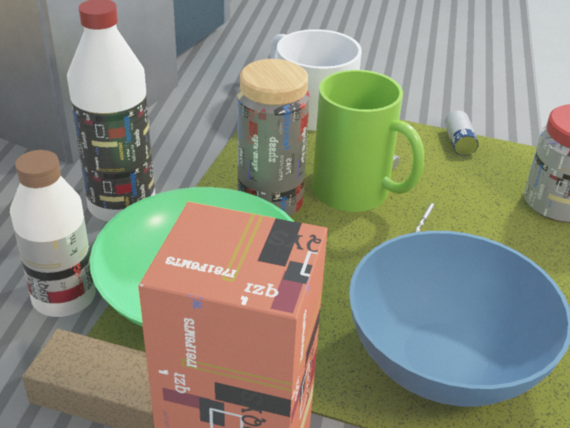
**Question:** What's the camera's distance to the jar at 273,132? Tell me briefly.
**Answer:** Looks like 65.1 centimetres.

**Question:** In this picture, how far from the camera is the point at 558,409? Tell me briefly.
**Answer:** 56.0 centimetres, roughly.

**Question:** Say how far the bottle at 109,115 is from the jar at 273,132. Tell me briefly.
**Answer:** Roughly 13.8 centimetres.

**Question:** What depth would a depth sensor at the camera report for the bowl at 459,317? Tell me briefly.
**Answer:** Somewhere near 62.1 centimetres.

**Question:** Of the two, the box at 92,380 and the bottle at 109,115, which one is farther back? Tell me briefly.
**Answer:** Probably the bottle.

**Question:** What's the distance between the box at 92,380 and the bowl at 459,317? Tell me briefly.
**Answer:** roughly 29.1 centimetres

